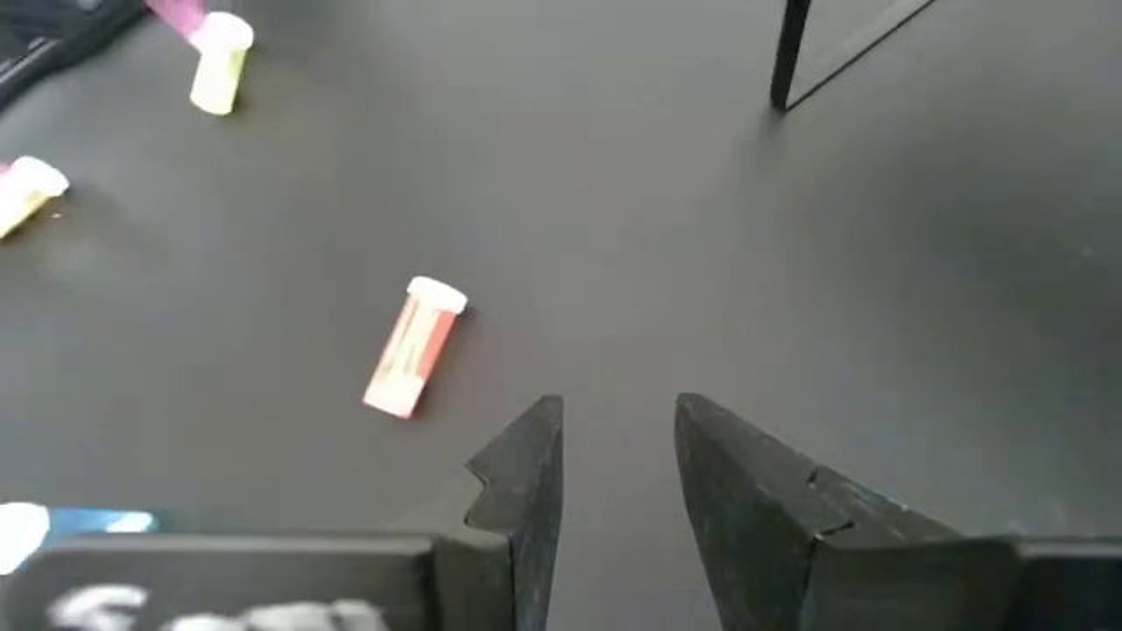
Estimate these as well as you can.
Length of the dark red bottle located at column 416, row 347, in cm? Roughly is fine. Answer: about 6cm
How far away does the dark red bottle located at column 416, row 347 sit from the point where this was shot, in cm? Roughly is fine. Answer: about 26cm
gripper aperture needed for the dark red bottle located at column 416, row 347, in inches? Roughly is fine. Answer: about 1in
